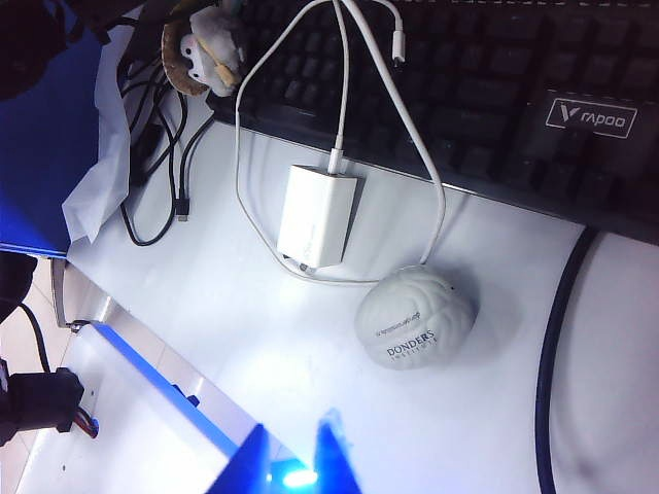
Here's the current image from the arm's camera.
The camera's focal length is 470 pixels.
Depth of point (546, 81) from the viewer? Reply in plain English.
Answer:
Approximately 258 millimeters.
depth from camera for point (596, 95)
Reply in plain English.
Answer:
The camera is 243 millimeters from point (596, 95).
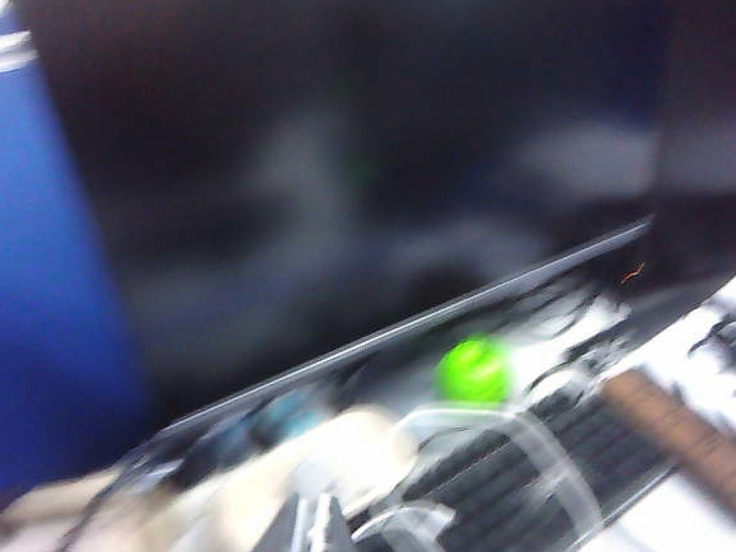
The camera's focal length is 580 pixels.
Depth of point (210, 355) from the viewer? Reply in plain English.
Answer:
Approximately 503 millimeters.
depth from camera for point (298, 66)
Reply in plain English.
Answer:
The camera is 443 millimeters from point (298, 66).
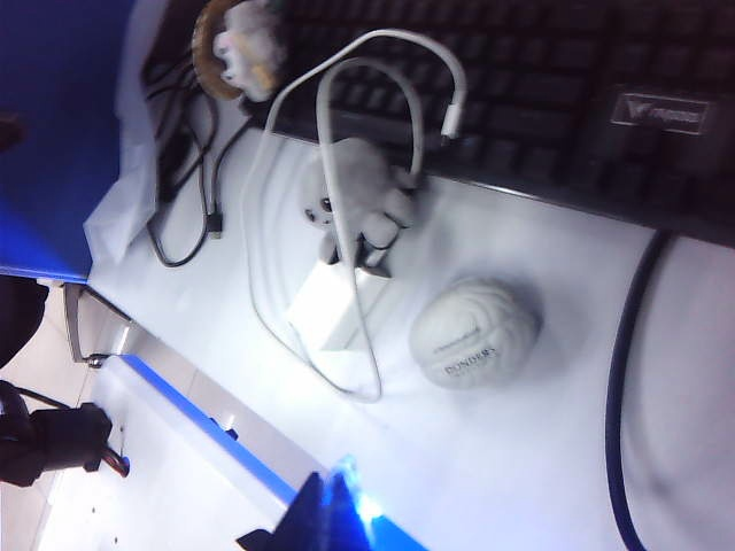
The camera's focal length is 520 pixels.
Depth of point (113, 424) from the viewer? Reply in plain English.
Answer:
Approximately 560 millimeters.
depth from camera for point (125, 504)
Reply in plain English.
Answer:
The camera is 527 millimeters from point (125, 504).
